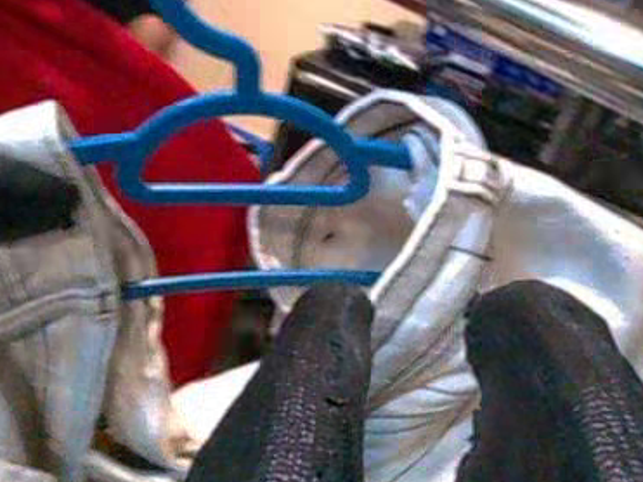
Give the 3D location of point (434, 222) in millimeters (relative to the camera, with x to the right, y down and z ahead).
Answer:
(34, -6, 210)

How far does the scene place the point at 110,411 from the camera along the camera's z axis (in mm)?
269

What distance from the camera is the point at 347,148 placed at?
23.0cm

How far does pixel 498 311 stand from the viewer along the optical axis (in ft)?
0.30

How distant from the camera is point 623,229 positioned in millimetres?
225

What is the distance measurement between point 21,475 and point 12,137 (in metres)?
0.11

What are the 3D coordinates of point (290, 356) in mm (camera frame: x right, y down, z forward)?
(-3, 13, 78)

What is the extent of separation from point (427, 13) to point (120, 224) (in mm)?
135

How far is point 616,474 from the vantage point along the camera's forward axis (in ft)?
0.20

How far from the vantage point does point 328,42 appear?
39.70 inches

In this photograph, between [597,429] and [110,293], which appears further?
[110,293]

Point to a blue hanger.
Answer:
[224, 52]

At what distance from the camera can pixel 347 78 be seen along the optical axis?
0.93 meters

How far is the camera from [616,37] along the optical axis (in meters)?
0.14

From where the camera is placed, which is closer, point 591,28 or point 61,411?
point 591,28

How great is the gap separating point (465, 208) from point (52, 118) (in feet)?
0.43

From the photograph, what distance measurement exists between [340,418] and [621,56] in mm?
107

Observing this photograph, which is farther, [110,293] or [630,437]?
[110,293]
